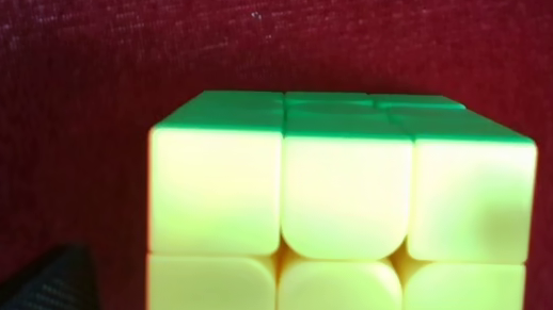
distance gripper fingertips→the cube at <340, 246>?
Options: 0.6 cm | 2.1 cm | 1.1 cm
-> 2.1 cm
